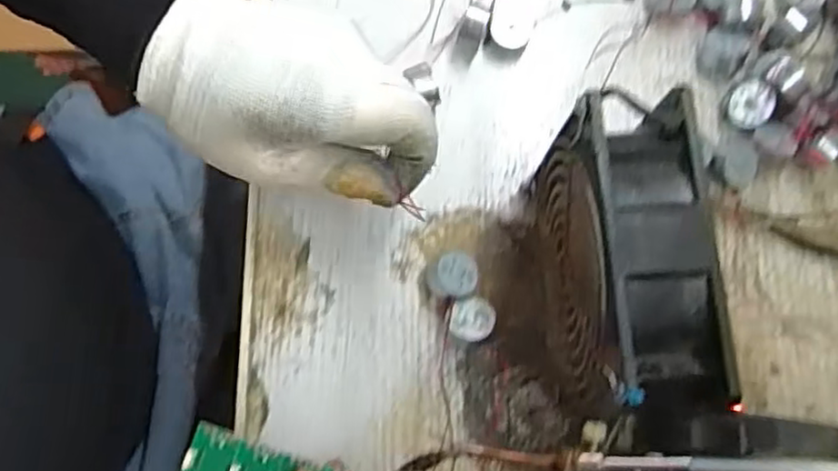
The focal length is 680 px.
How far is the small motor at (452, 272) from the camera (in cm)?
34.9
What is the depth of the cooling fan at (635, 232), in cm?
30.1
